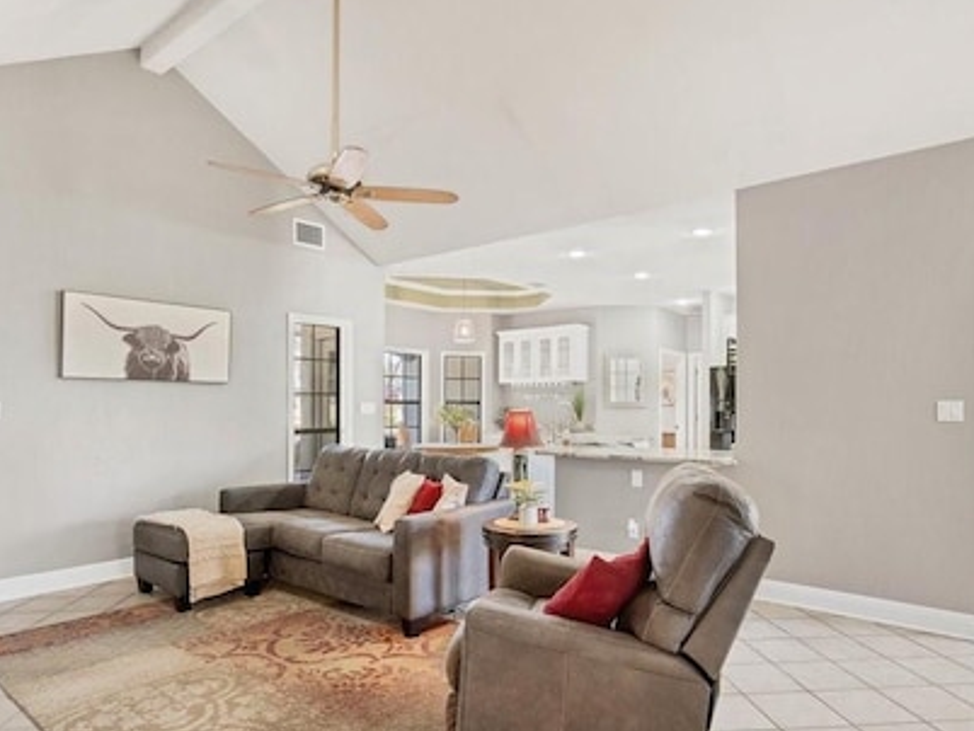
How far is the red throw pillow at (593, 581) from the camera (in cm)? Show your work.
Edges: (647, 540), (570, 620)
Real size ≈ 36.3 cm
Size in pixels = √((647 − 570)² + (620 − 540)²) = 111 px
Focal length ≈ 650 px
Distance = focal length × real size ÷ size in pixels = 650 × 36.3 ÷ 111 = 212.6 cm
